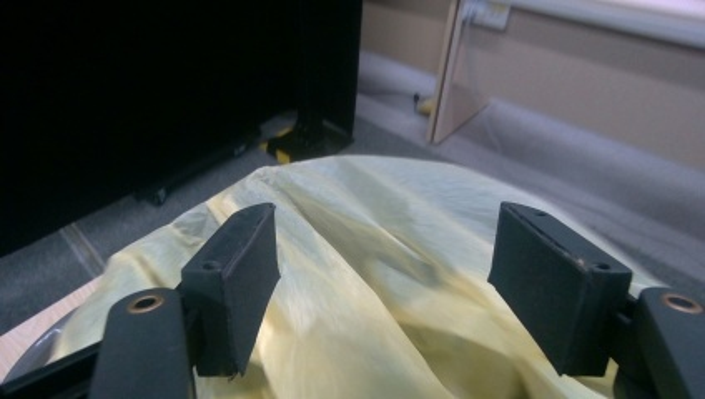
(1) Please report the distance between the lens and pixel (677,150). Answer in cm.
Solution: 116.8
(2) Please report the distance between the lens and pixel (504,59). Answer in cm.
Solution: 137.0
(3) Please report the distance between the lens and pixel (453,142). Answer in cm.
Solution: 180.8
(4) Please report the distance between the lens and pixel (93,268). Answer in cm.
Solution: 124.3
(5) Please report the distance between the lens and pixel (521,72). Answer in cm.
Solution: 135.7
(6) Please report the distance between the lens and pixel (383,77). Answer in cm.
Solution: 226.8
